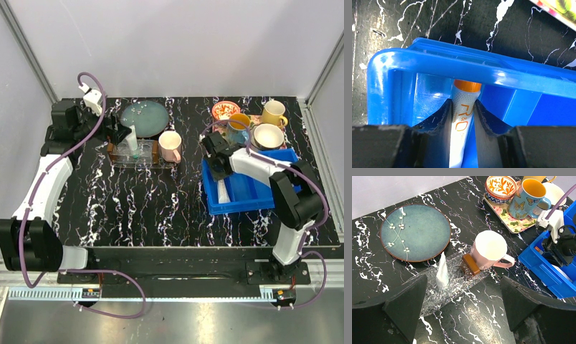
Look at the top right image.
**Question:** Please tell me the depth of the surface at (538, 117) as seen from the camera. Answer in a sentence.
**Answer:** The surface at (538, 117) appears at a camera distance of 0.190 m.

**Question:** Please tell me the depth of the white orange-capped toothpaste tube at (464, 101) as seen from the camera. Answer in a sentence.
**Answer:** The white orange-capped toothpaste tube at (464, 101) appears at a camera distance of 0.129 m.

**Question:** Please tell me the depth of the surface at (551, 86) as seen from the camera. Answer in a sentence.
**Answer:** The surface at (551, 86) appears at a camera distance of 0.080 m.

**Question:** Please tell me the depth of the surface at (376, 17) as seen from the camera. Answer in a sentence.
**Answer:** The surface at (376, 17) appears at a camera distance of 0.123 m.

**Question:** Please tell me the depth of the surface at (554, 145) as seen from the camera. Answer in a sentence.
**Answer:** The surface at (554, 145) appears at a camera distance of 0.032 m.

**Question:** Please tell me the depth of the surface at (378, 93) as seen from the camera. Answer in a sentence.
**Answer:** The surface at (378, 93) appears at a camera distance of 0.068 m.

